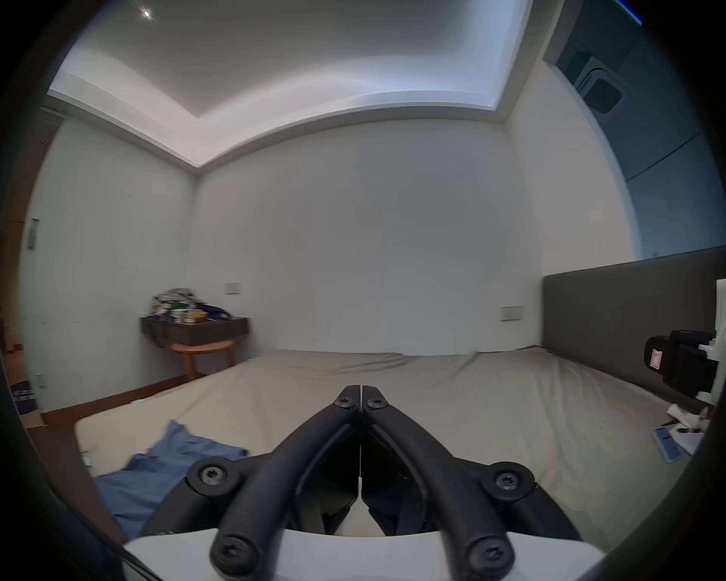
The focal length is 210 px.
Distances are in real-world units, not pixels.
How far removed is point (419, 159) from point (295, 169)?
3.332ft

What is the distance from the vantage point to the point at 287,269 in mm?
1566

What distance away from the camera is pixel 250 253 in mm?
1638

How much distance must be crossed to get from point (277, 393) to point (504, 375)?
1.054 m

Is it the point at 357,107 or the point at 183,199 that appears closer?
the point at 357,107

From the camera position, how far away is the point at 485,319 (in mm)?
1288

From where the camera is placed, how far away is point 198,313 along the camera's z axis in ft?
4.069

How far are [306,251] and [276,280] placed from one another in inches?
12.89

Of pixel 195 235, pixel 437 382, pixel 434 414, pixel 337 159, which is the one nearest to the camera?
pixel 434 414

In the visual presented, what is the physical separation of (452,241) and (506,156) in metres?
0.932

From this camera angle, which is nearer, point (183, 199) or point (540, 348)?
point (540, 348)

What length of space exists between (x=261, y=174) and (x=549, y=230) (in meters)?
2.364

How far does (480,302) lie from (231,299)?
78.05 inches

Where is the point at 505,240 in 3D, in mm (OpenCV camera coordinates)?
(988, -358, 1264)

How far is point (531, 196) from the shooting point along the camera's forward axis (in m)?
1.202

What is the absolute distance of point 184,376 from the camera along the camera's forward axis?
5.123 ft

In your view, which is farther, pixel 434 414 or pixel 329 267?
pixel 329 267

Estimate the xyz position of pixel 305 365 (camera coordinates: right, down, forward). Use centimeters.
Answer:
(-34.3, 43.7, 120.0)

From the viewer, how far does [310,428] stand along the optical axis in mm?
68

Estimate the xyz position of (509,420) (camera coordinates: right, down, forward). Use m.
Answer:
(0.463, 0.408, 0.502)

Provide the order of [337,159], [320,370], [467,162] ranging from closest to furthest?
1. [320,370]
2. [467,162]
3. [337,159]

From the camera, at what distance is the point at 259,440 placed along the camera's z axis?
476 millimetres

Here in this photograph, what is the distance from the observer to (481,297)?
1298 mm
